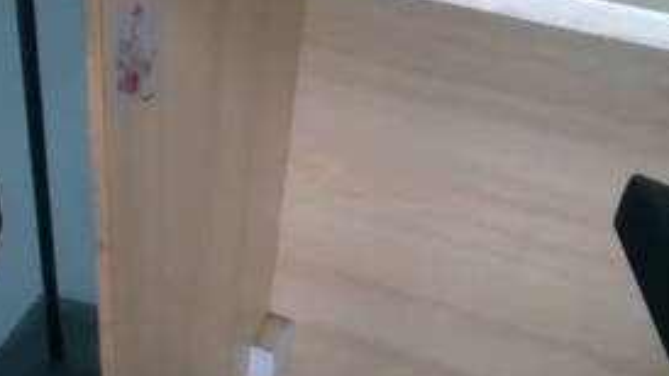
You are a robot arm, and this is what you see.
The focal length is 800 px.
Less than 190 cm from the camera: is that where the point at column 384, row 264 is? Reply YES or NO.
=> YES
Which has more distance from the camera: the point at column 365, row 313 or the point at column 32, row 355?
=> Between the point at column 32, row 355 and the point at column 365, row 313, the one lying at greater depth is the point at column 32, row 355.
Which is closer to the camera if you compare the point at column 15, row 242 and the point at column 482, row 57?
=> When the point at column 15, row 242 and the point at column 482, row 57 are compared by distance to the camera, the closer is the point at column 482, row 57.
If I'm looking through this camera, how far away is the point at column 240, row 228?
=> The point at column 240, row 228 sits 93.6 cm from the camera.
